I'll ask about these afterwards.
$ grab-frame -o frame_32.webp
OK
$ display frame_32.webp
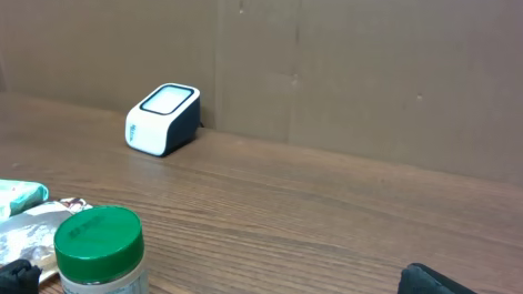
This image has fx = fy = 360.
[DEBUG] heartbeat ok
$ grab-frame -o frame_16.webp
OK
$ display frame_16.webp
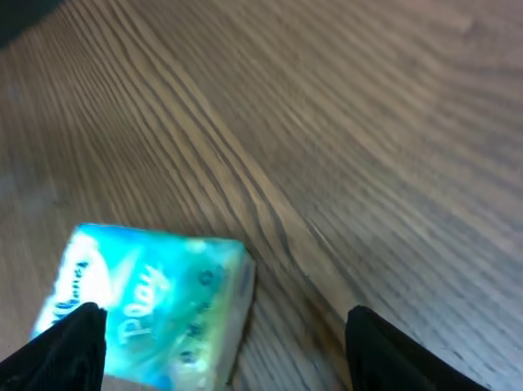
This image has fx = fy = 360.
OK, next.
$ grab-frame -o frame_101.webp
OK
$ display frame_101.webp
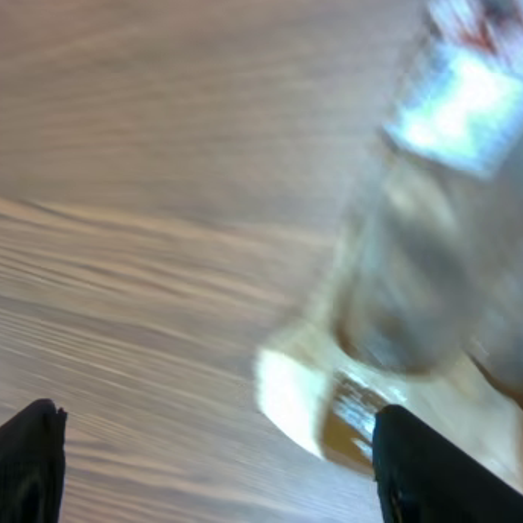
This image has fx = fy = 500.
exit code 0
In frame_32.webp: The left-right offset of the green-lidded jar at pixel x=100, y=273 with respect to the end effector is 9.2 cm to the left.
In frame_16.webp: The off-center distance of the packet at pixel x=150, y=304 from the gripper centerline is 2.9 cm to the left.
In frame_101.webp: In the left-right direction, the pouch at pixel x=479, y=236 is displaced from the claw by 11.0 cm to the right.
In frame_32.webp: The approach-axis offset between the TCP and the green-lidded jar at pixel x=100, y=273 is 12.3 cm.
